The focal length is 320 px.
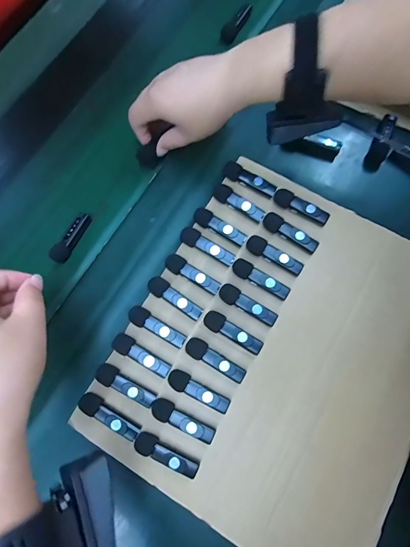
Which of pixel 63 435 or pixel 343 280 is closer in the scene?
pixel 63 435

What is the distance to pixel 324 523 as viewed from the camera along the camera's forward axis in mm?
290

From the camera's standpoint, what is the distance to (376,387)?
34.2 centimetres

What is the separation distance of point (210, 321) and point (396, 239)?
0.23m

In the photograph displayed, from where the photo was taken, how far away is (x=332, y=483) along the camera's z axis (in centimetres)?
30.9

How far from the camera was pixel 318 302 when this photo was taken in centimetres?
37.1

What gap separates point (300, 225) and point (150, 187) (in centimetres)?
18.4

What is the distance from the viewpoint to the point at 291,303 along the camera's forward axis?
0.37 metres

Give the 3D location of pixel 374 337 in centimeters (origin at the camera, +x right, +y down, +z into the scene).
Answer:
(18.8, 7.2, 35.3)

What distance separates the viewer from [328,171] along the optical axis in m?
0.40

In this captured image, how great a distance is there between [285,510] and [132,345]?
213 millimetres

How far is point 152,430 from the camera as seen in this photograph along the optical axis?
0.31 meters

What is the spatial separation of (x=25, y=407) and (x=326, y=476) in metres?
0.29

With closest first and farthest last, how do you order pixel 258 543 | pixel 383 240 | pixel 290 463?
1. pixel 258 543
2. pixel 290 463
3. pixel 383 240

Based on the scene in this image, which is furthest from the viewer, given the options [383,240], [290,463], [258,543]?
[383,240]

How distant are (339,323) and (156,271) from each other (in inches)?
8.68

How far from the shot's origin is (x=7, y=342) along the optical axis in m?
0.19

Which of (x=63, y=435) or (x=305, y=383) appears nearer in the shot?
(x=63, y=435)

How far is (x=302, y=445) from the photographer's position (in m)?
0.33

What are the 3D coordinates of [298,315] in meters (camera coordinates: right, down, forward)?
(0.110, 0.050, 0.373)

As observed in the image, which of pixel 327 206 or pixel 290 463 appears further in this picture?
pixel 327 206

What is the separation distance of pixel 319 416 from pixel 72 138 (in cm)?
107.9

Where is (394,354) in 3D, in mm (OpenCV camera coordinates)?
(205, 88, 344)
